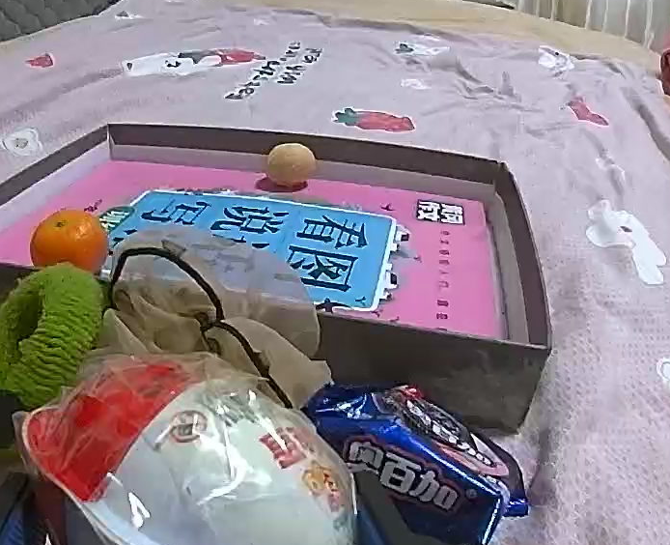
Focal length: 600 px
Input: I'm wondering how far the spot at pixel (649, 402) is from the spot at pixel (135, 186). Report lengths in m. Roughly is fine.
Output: around 0.35 m
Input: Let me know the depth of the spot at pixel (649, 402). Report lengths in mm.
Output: around 251 mm
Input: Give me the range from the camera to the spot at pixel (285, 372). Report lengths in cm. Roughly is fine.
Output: around 18 cm
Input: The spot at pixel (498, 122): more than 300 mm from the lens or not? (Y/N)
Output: Y
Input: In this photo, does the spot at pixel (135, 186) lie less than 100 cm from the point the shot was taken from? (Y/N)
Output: Y
